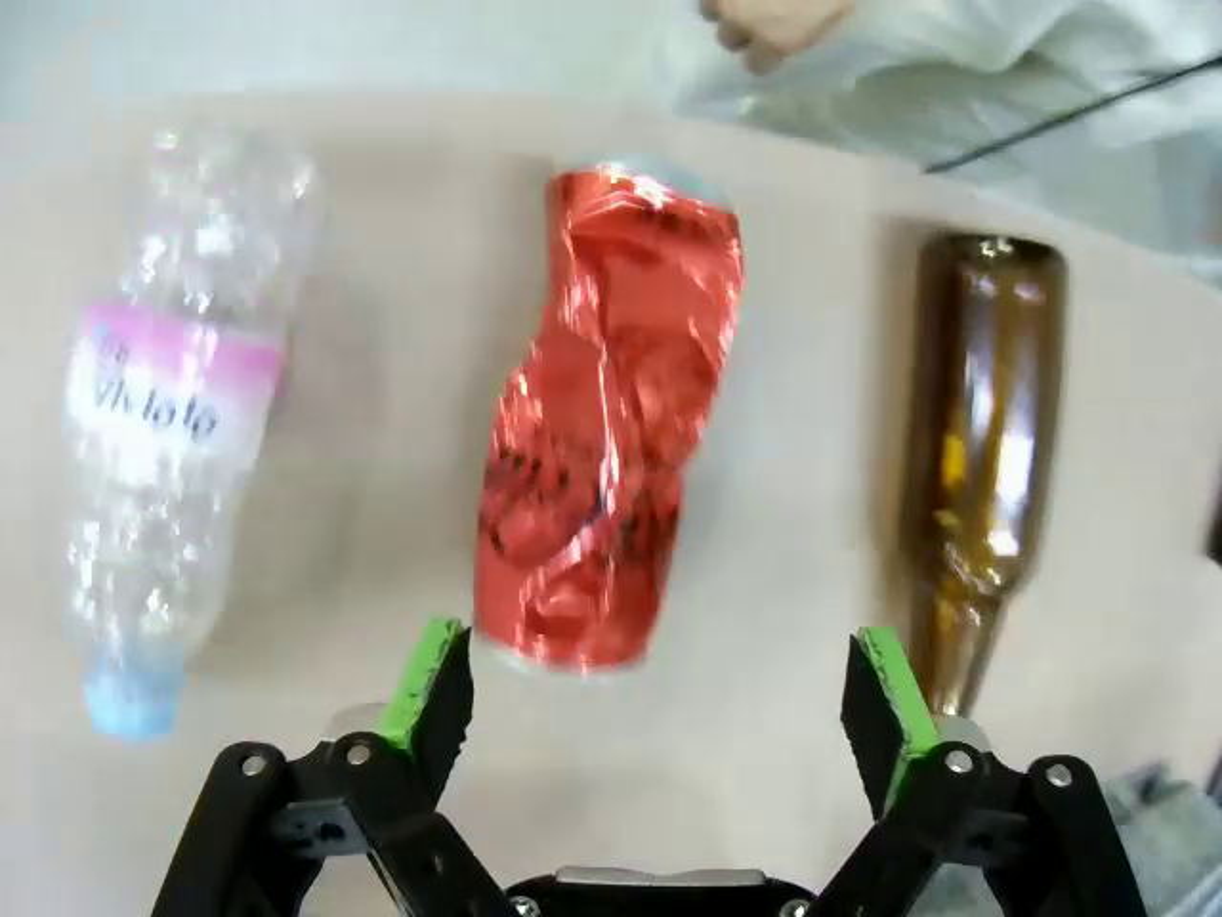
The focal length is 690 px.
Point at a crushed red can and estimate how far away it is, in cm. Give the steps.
Position in the image: (604, 405)
Edge pixels: (547, 663), (659, 179)
Apparent span = √((659 - 547)² + (663 - 179)²) = 497 px
True span ≈ 12.0 cm
Depth = focal length × true span / apparent span = 690 × 12.0 / 497 = 16.7 cm
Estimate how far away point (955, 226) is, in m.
0.228
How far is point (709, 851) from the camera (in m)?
0.261
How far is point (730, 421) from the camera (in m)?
0.222
